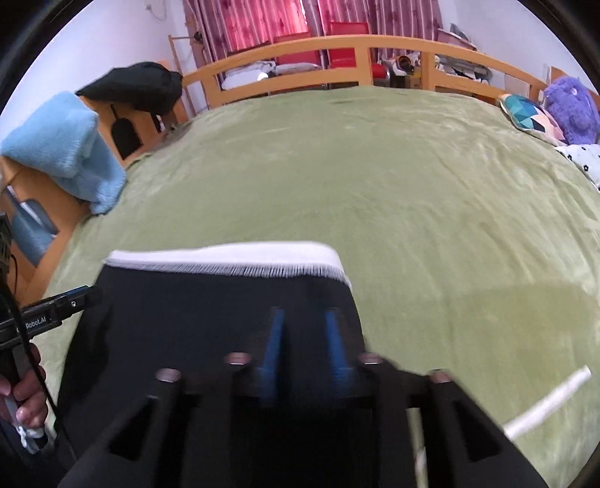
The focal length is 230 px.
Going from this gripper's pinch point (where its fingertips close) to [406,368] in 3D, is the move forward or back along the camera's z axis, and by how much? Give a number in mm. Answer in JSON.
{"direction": "forward", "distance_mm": 24}

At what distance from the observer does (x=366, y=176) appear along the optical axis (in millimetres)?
328

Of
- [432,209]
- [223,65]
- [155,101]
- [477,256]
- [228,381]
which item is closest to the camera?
[228,381]

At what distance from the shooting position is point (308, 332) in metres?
0.129

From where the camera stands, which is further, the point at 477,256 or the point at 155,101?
the point at 155,101

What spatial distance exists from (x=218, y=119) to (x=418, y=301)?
35.33 inches

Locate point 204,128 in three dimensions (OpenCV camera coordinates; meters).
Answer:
(-0.377, -0.479, 0.717)

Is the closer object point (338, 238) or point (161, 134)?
point (338, 238)

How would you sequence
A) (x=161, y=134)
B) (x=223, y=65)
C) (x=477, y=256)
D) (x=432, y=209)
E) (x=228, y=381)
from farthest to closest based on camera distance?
1. (x=161, y=134)
2. (x=223, y=65)
3. (x=432, y=209)
4. (x=477, y=256)
5. (x=228, y=381)

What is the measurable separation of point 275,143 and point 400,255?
0.381m

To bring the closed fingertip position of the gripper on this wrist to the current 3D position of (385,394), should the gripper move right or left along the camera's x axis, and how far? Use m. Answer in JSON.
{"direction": "right", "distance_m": 0.025}

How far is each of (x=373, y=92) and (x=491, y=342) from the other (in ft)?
2.781

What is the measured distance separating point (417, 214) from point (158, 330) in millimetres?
298

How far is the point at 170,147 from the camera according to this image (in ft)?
2.231

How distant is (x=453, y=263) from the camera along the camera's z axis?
206mm

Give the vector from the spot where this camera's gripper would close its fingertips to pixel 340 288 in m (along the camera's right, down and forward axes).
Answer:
(0.022, -0.016, 0.016)

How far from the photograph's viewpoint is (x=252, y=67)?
4.567 feet

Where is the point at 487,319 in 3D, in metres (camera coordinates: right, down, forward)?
(0.168, 0.059, 0.158)

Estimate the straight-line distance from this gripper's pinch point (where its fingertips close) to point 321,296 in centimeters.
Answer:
2.0

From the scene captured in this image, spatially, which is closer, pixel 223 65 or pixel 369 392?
pixel 369 392

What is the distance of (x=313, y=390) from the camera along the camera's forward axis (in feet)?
0.356

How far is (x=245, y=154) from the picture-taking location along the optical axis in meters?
0.457

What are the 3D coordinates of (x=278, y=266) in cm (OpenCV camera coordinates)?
(-1.8, 0.7, 15.9)

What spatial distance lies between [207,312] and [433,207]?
0.282 metres

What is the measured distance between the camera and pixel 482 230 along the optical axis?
22.6 centimetres

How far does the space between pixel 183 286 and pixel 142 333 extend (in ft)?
0.185

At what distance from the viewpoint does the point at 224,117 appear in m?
0.736
